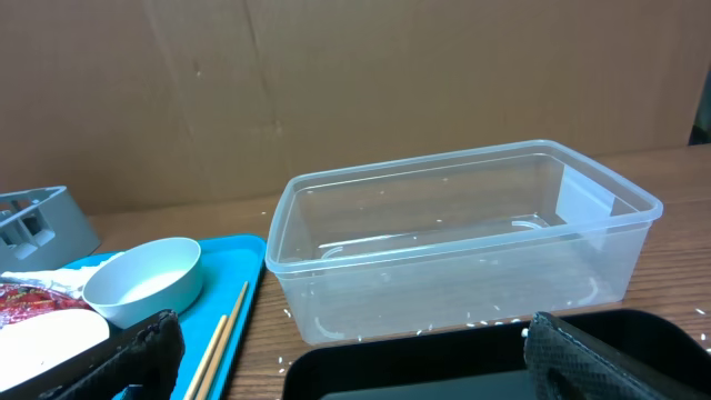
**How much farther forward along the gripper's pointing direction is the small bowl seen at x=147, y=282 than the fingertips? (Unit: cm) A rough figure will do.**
29

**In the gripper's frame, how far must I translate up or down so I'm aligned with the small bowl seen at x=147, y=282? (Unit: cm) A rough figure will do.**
21 down

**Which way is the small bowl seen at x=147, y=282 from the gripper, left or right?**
left

